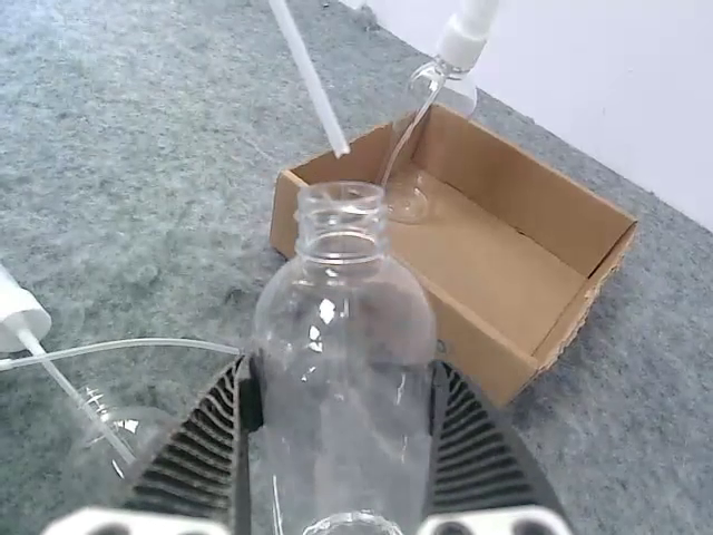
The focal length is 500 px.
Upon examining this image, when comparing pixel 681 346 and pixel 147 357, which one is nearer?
pixel 147 357

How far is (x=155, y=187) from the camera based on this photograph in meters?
0.341

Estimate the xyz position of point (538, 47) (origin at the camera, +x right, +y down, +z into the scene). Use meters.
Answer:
(0.182, -0.234, 0.534)

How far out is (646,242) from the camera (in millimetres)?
458

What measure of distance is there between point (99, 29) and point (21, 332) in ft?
1.169

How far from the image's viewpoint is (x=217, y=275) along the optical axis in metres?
0.302

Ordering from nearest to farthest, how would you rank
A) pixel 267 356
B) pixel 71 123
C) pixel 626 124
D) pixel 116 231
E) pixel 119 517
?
pixel 119 517 → pixel 267 356 → pixel 116 231 → pixel 71 123 → pixel 626 124

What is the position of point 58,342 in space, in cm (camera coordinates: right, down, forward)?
(-15.4, 3.7, 25.3)

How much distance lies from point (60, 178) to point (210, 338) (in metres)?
0.159

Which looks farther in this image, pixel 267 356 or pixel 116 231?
pixel 116 231

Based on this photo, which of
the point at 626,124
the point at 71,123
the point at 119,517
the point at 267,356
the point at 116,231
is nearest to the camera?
the point at 119,517

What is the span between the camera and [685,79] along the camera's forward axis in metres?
0.467

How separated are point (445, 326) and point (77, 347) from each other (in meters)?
0.183

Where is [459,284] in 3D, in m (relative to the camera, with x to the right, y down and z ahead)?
(0.065, 0.011, 0.353)

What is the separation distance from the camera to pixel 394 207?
0.394 meters

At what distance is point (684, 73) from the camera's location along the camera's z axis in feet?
1.526

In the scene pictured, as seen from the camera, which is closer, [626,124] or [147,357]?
[147,357]

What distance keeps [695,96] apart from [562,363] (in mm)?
322

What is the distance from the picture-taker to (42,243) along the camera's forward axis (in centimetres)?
29.0

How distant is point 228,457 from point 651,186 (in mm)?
563

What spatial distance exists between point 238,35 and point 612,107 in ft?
1.284

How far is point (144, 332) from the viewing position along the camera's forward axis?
0.267 m

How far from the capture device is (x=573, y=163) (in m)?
0.534
